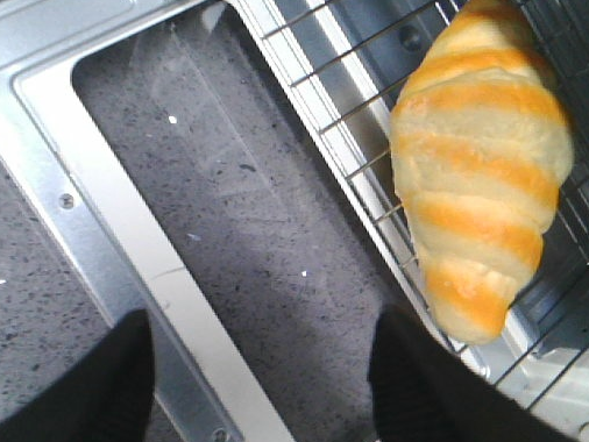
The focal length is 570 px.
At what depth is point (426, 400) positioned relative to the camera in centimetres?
8.7

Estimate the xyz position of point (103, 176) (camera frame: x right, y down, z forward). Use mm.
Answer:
(-81, -19, 239)

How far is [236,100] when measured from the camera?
0.310 meters

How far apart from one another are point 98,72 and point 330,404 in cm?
20.8

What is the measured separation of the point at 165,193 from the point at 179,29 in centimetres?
8.9

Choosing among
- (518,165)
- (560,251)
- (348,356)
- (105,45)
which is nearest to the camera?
(518,165)

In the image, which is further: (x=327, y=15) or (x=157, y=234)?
(x=327, y=15)

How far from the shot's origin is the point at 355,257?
330 mm

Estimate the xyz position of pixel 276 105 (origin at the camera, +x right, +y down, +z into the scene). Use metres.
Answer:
(-0.010, -0.066, 0.321)

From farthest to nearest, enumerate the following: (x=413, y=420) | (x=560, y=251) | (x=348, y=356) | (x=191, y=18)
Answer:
(x=560, y=251)
(x=348, y=356)
(x=191, y=18)
(x=413, y=420)

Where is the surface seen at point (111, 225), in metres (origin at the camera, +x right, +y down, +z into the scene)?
(-0.077, 0.002, 0.238)

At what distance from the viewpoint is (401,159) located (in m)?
0.246

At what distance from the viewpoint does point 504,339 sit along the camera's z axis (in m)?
0.314

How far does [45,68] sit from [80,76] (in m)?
0.021

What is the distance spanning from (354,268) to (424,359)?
0.780ft

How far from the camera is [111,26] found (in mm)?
249

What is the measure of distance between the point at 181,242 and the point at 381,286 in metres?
0.121

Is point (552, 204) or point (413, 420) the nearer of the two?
point (413, 420)

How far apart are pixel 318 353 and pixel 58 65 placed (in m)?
0.193

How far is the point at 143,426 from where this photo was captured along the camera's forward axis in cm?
10.5

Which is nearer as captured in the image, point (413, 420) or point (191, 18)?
point (413, 420)

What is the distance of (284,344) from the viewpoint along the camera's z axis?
1.001 ft

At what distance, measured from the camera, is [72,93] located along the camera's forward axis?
0.781ft
